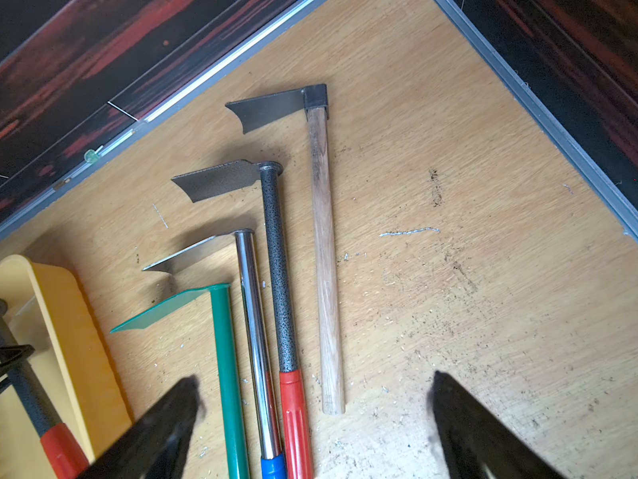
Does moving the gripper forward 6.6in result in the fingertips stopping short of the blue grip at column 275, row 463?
no

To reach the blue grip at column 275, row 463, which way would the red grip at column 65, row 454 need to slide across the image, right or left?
right

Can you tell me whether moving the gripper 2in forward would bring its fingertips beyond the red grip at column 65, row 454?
no

